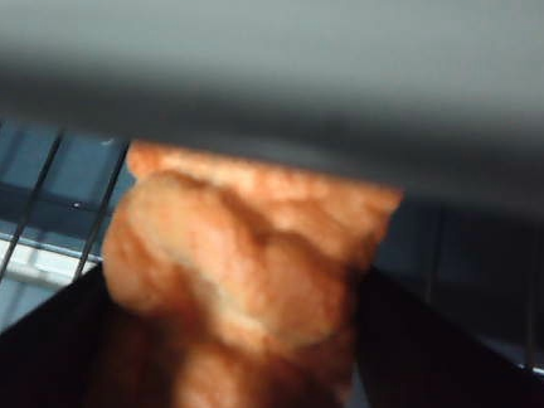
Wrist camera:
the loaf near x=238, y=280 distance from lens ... 9 centimeters
